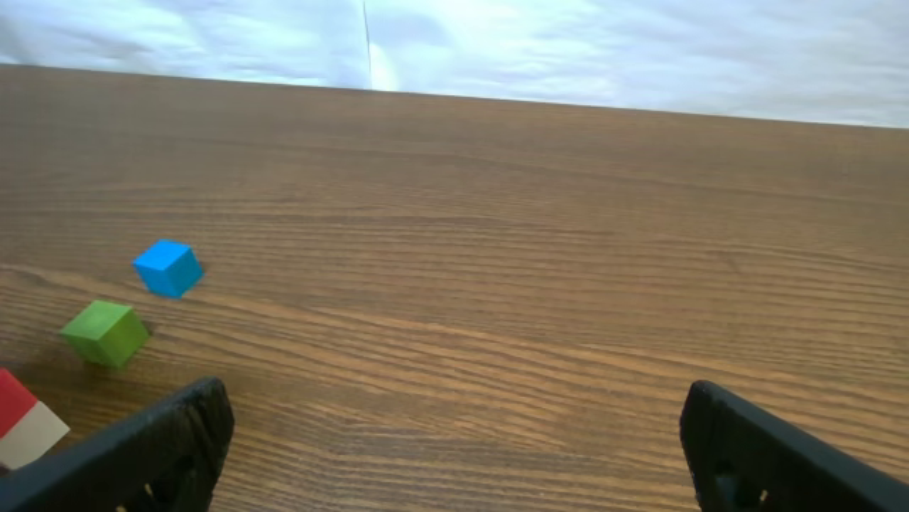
### Which direction must the green cube near (105, 333) be moved, horizontally, to be centred in the photograph?
right

### The gripper should back off from the blue cube near (168, 269); which way should it move sideways?
right

